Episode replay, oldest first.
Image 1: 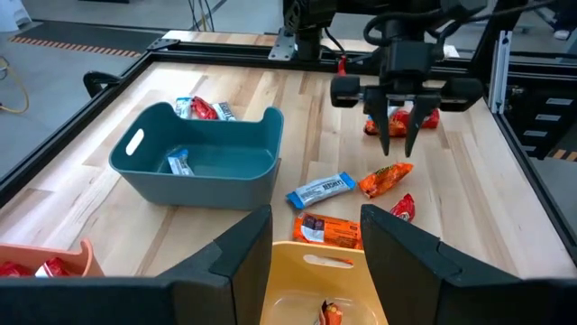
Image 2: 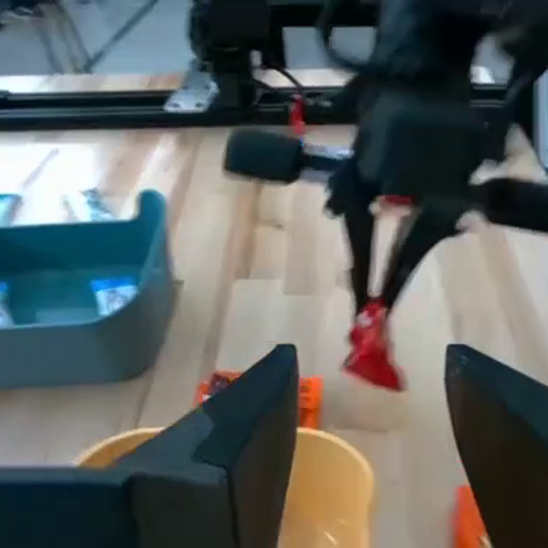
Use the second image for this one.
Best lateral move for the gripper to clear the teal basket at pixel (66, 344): right.
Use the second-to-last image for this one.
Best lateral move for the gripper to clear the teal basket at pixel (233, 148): right.
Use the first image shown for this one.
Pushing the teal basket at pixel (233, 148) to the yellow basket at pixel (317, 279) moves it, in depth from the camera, closer
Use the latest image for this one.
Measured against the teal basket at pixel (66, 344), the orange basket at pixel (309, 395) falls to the right in the image.
